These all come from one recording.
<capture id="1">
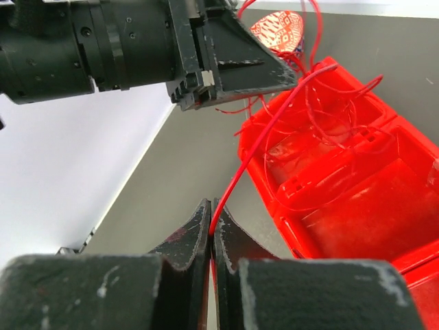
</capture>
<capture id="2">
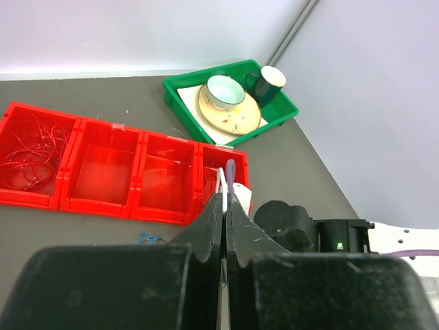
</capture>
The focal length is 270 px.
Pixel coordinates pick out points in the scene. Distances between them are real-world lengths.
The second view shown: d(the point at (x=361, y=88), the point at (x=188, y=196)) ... 588 mm.
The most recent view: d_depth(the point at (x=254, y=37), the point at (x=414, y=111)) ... 207 mm.
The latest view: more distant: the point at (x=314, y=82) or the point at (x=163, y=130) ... The point at (x=314, y=82).
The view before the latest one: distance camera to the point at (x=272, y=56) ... 212 mm.
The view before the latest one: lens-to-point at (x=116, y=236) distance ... 561 mm.
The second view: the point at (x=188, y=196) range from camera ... 563 mm.
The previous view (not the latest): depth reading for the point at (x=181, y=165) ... 527 mm.
